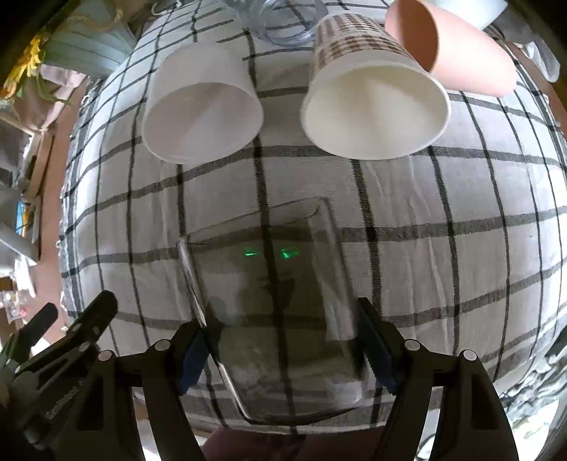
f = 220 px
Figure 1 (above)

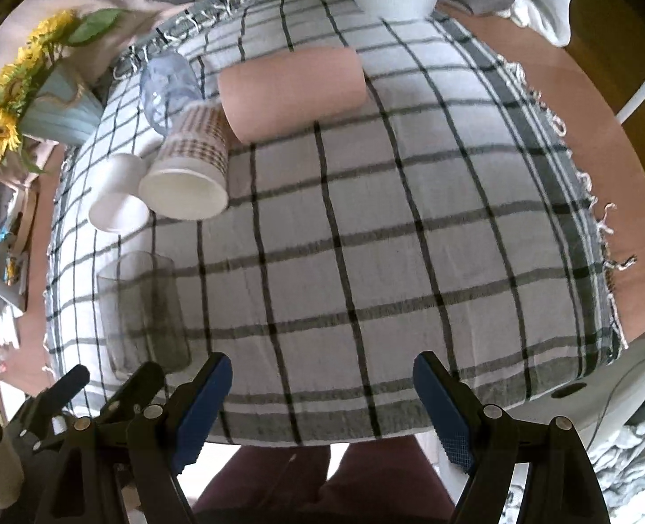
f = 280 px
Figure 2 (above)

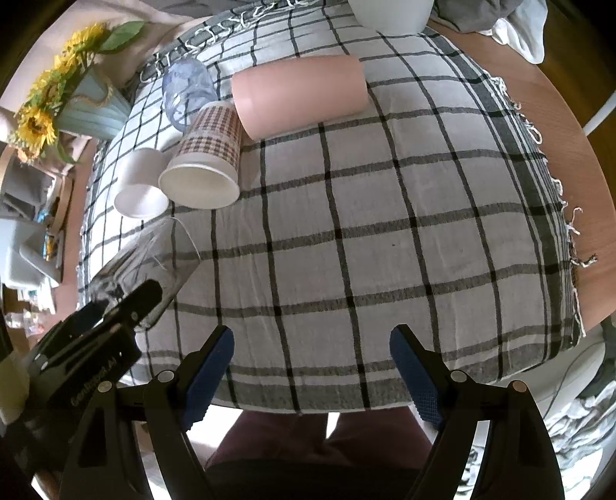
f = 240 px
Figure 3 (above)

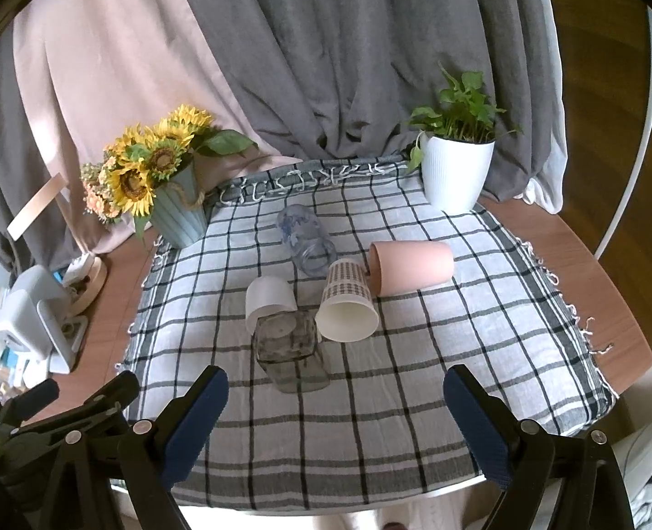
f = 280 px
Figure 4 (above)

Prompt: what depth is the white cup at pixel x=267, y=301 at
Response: 32.5 cm

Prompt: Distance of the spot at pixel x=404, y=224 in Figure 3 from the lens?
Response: 17.2 cm

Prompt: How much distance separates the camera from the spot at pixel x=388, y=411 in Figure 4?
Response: 27.2 cm

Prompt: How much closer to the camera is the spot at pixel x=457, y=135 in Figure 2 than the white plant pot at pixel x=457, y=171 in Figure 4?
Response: 23.9 cm

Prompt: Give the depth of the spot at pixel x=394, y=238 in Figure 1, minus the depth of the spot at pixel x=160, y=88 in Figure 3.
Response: -17.7 cm

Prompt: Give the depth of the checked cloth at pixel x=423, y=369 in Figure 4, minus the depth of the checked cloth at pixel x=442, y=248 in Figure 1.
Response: 19.1 cm

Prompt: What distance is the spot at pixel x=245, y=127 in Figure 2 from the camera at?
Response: 18.8 cm

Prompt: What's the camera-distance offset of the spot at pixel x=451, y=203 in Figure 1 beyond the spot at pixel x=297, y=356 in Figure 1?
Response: 3.3 cm

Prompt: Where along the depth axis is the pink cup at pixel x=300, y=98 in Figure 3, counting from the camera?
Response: 15.4 cm

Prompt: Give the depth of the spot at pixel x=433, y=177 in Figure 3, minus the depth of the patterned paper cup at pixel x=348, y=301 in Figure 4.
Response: -13.3 cm

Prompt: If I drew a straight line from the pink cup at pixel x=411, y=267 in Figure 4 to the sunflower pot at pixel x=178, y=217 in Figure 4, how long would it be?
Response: 43.3 cm

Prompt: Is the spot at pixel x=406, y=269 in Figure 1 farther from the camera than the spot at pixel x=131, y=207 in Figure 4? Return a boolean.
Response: false

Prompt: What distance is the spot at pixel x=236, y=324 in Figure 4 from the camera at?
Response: 38.8 cm

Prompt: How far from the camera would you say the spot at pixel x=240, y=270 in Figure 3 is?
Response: 20.0 cm

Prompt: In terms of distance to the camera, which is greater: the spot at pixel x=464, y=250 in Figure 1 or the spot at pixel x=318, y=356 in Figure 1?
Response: the spot at pixel x=464, y=250 in Figure 1

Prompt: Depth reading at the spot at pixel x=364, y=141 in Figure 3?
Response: 18.7 cm

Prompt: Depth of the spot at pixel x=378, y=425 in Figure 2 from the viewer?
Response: 16.5 cm

